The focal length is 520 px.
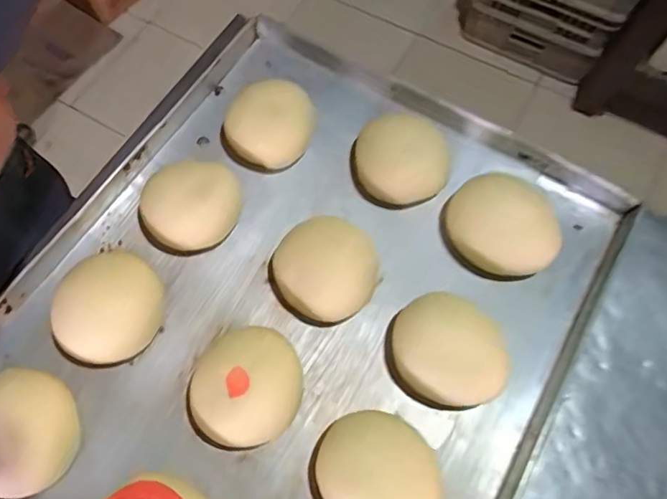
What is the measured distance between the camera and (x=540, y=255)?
1.533 feet

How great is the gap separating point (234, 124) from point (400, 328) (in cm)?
24.9

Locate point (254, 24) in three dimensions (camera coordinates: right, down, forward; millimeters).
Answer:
(-88, -251, 561)

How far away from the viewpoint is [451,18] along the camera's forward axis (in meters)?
1.566

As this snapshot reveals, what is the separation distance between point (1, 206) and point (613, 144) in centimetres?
160.9

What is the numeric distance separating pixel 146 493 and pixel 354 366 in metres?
0.190

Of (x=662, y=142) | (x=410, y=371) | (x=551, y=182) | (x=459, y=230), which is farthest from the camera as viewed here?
(x=662, y=142)

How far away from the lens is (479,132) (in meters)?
0.545

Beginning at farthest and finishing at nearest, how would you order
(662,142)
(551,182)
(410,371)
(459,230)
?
(662,142), (551,182), (459,230), (410,371)

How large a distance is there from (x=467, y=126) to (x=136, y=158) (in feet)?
1.116

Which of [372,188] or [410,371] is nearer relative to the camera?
[410,371]

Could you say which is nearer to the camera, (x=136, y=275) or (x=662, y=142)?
(x=136, y=275)

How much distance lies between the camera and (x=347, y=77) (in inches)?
22.65

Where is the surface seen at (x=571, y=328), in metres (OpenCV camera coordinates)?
(0.208, 0.069, 0.487)

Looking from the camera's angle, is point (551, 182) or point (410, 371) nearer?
point (410, 371)

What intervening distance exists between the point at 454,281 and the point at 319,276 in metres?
0.136

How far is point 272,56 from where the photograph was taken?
58.0 cm

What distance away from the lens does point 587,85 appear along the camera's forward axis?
4.980 feet

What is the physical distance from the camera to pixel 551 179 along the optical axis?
54.4 cm

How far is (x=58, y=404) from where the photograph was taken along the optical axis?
0.408 m

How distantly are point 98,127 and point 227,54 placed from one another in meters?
1.086

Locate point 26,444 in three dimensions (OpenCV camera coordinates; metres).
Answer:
(-0.233, 0.148, 0.388)

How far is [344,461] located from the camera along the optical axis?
409 millimetres
